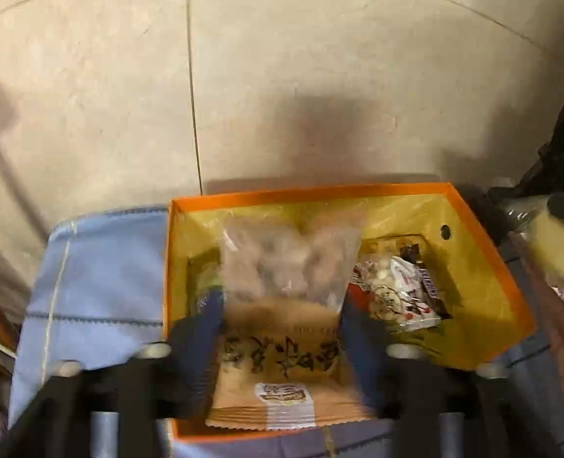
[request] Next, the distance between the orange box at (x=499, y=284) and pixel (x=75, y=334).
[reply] 50.4 cm
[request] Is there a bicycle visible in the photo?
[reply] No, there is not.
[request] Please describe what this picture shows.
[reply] A gripper is positioned around a brown packet with a transparent upper part, above an open orange and yellow box that contains other small packets and rests on blue fabric.
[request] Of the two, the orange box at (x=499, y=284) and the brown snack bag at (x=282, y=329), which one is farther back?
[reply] the orange box
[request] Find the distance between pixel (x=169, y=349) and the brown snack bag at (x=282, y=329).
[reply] 4.5 cm
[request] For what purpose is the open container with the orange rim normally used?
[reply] Holding or storing items
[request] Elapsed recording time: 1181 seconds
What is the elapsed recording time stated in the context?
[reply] The elapsed recording time is 1181 seconds.
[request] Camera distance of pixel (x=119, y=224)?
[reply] 40.1 cm
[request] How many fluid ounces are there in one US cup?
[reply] There are 8 US fluid ounces in one US cup.
